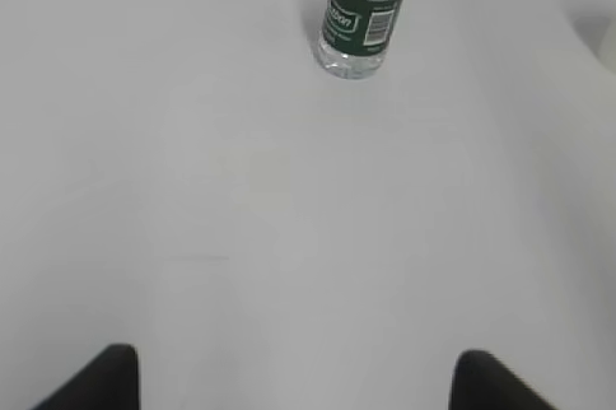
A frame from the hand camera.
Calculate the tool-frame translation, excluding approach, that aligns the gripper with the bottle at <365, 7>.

Right: 0.052 metres and up: 0.046 metres.

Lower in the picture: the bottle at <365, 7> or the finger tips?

The finger tips.

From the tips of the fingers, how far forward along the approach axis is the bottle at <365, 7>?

0.397 metres.

